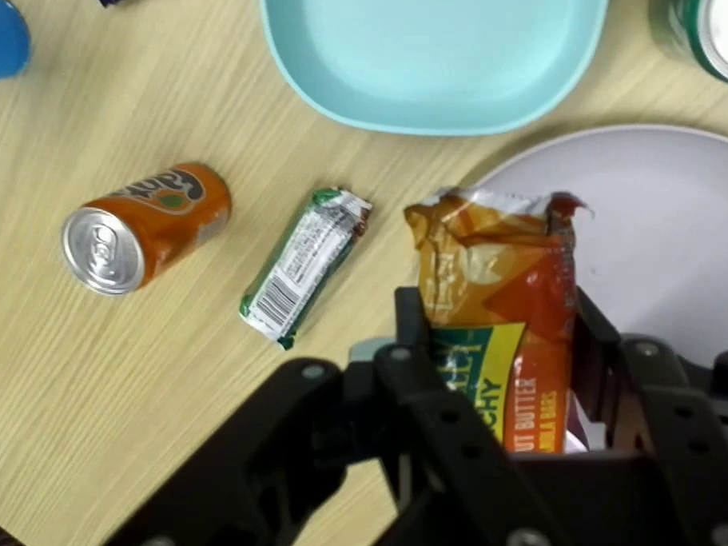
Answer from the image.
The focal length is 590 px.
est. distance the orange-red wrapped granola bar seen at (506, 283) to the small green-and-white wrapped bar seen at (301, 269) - 260 millimetres.
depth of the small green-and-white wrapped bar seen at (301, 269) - 389 millimetres.
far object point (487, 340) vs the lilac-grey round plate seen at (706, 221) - The lilac-grey round plate seen at (706, 221).
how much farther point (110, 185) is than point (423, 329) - 303 millimetres.
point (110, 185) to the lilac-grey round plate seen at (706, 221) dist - 406 millimetres.
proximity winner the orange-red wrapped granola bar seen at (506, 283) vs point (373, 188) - The orange-red wrapped granola bar seen at (506, 283).
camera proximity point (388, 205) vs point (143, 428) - Point (388, 205).
